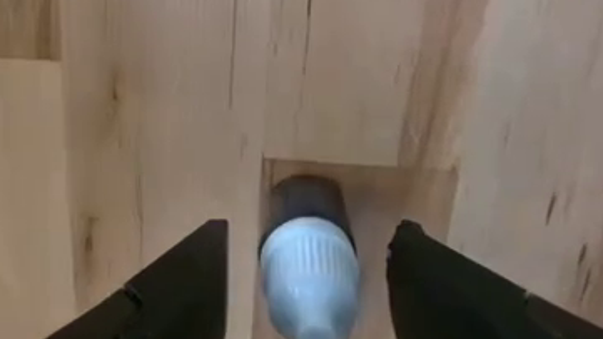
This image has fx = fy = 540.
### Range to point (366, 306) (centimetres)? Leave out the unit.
13.3

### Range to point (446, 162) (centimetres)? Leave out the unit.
12.2

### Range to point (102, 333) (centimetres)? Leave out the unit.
6.2

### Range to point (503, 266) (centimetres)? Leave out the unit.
13.1

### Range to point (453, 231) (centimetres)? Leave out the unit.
12.7

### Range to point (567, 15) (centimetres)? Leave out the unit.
11.2

